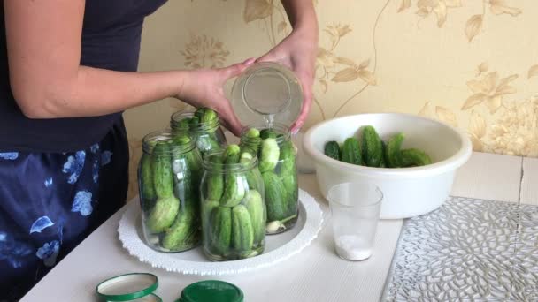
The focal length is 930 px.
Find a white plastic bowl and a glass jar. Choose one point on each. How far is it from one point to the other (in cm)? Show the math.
White plastic bowl: at (393, 180), depth ≈ 145.0 cm
Glass jar: at (170, 192), depth ≈ 135.6 cm
Offset in the image plane ≈ 33.9 cm
Depth offset = 145.0 - 135.6 = 9.4 cm
Total distance = sqrt(offset in the image plane^2 + depth offset^2) = sqrt(33.9^2 + 9.4^2) = 35.2 cm
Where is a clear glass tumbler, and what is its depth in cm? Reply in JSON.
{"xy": [355, 218], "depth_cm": 139.3}
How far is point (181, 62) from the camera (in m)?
1.99
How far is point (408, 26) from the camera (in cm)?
175.0
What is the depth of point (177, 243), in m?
1.37
